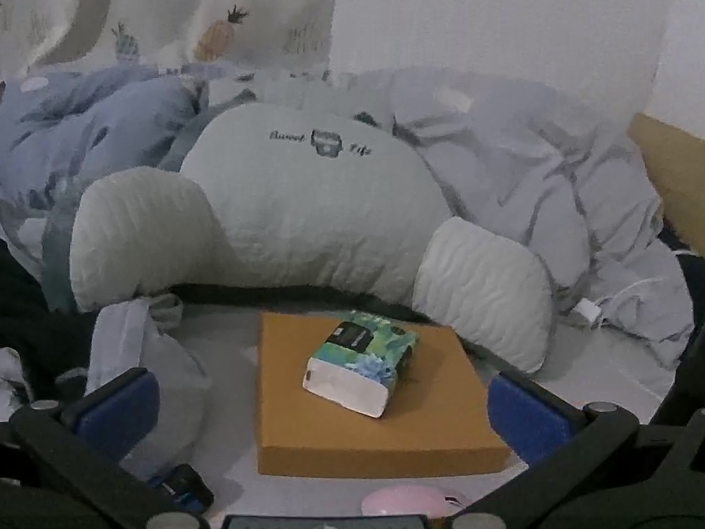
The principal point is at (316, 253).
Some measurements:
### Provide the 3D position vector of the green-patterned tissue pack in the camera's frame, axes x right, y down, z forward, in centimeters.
3.3, 11.4, 55.2

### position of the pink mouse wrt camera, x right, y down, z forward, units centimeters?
8.2, 24.2, 46.3

